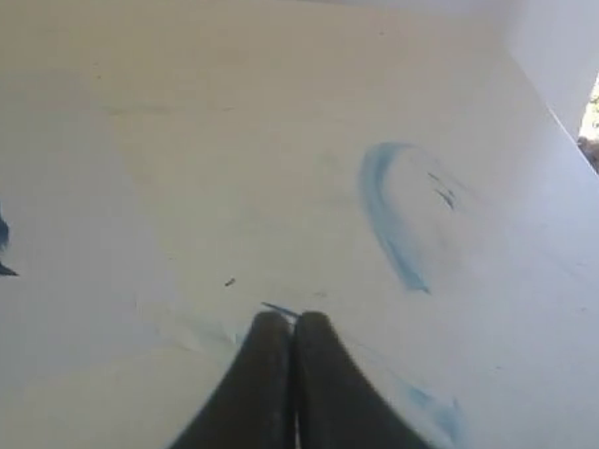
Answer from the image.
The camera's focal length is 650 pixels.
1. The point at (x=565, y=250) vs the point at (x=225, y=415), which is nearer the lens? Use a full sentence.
Of the point at (x=565, y=250) and the point at (x=225, y=415), the one in front from the camera's view is the point at (x=225, y=415).
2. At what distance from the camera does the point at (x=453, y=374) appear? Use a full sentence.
The point at (x=453, y=374) lies at roughly 33.3 centimetres from the camera.
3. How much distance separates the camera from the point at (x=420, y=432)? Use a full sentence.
The distance from the camera to the point at (x=420, y=432) is 30.5 centimetres.
